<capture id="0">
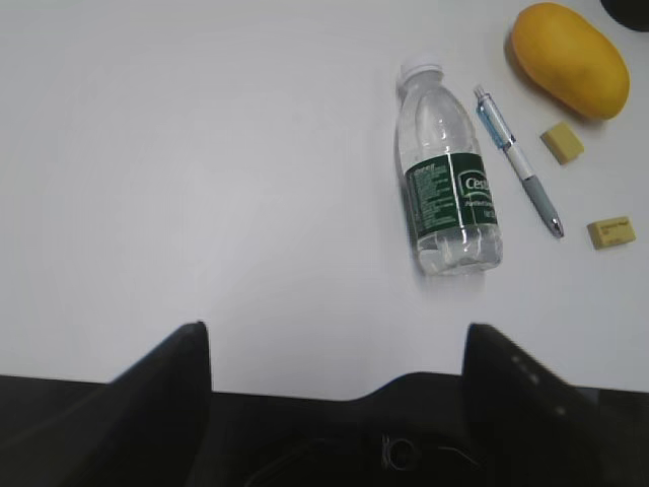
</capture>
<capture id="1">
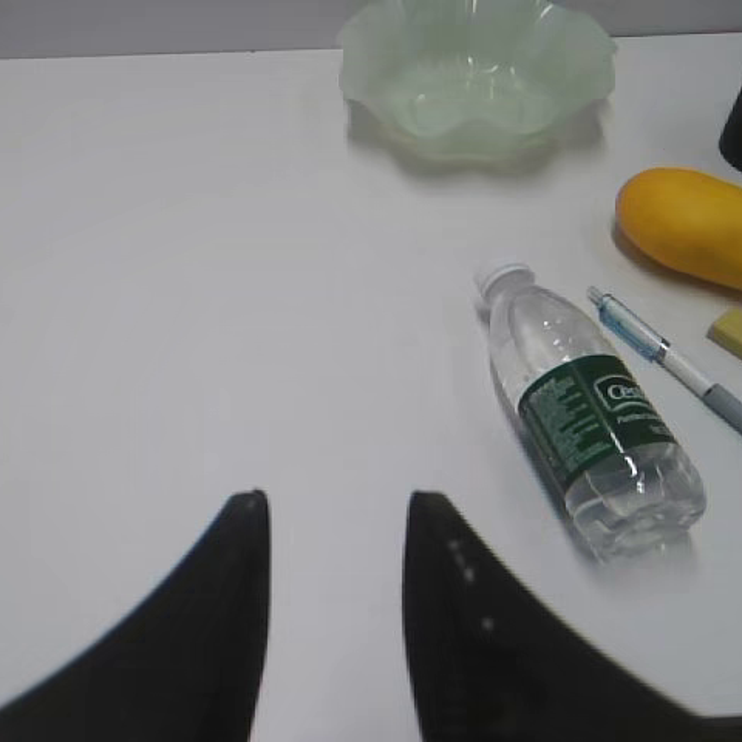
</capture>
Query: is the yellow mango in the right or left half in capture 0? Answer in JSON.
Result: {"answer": "right"}
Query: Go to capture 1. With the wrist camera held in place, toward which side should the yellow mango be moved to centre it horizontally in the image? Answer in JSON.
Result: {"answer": "left"}
